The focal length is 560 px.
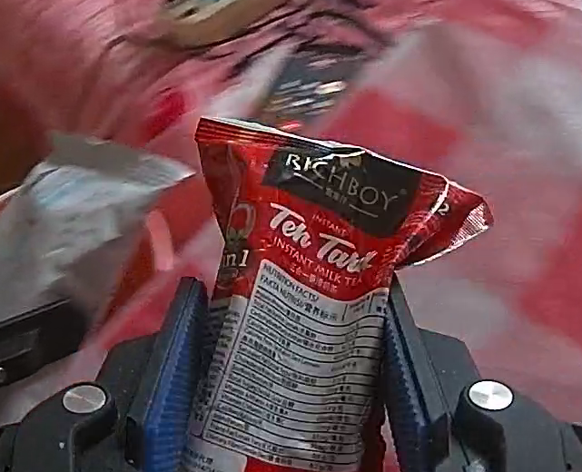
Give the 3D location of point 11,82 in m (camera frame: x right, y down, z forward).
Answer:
(-0.448, -0.231, 0.788)

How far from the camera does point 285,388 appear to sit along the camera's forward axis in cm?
10.5

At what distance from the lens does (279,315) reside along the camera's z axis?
10.9cm

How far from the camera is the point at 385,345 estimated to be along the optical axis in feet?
0.349

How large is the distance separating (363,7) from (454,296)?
35.8 centimetres

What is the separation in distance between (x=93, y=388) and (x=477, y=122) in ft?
0.622

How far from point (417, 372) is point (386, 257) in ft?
0.100

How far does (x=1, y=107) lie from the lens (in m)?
0.977

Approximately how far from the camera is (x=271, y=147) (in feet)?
0.408

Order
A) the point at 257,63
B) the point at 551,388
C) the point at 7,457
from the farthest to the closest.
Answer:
the point at 257,63 > the point at 551,388 > the point at 7,457

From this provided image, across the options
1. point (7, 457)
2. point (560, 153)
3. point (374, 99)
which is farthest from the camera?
point (374, 99)

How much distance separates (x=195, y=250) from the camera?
0.231m

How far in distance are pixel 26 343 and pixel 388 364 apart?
0.364ft

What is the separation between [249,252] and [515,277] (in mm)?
110

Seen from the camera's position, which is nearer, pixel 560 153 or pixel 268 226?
pixel 268 226

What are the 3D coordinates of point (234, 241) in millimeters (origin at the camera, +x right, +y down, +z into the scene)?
(-12, 1, 116)

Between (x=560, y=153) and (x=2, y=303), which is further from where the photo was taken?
(x=560, y=153)

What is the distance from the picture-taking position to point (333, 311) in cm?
11.0

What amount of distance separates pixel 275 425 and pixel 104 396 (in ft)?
0.111

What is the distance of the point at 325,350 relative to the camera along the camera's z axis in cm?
10.7

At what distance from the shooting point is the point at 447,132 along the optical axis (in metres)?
0.225

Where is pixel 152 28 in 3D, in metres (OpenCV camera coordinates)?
(-0.146, -0.213, 0.543)

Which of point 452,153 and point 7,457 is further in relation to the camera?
point 452,153
